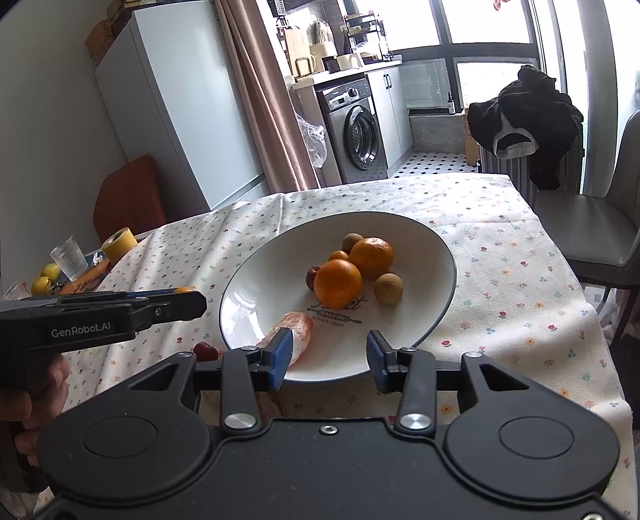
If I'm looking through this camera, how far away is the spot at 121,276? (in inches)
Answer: about 18.4 inches
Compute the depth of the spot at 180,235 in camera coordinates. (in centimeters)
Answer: about 54.3 centimeters
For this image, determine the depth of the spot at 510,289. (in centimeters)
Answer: about 23.6 centimeters
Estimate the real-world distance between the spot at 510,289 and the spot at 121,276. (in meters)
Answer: about 0.606 meters
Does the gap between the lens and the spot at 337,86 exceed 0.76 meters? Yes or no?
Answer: yes
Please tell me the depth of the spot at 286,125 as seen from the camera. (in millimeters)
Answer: about 1245 millimeters
